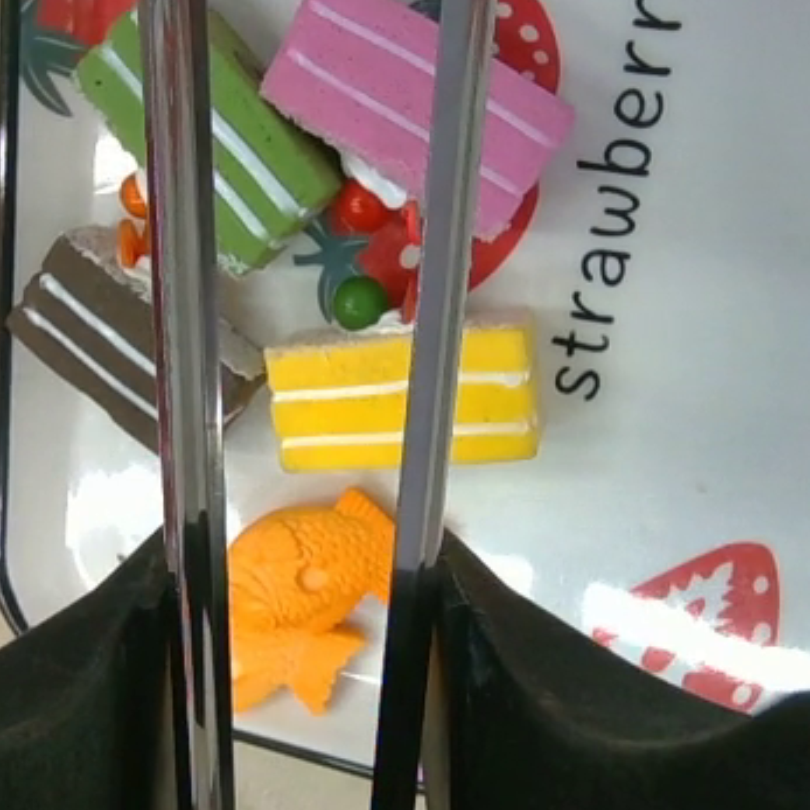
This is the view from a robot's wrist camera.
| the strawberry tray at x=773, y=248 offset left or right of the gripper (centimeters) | 11 right |
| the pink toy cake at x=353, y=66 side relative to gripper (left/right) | right |
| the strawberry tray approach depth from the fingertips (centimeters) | 9 |
